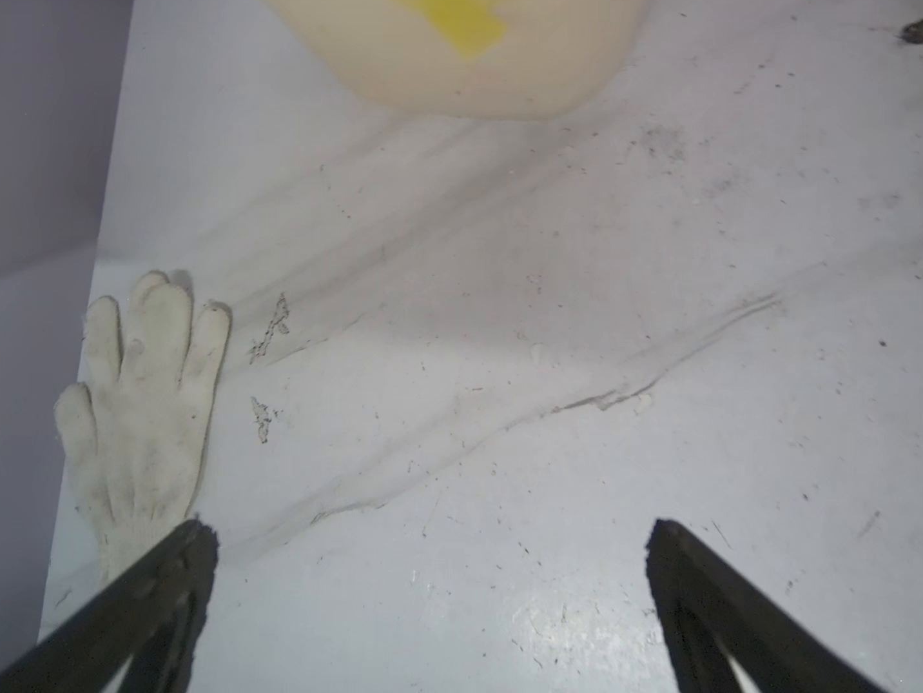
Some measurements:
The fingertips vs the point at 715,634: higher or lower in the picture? higher
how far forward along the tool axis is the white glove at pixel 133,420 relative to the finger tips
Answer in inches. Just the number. 7.0
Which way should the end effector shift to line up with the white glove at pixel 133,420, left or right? left
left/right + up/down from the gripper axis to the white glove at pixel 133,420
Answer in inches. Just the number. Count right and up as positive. (-8.1, -4.6)
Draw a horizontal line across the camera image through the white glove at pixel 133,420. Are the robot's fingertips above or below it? below
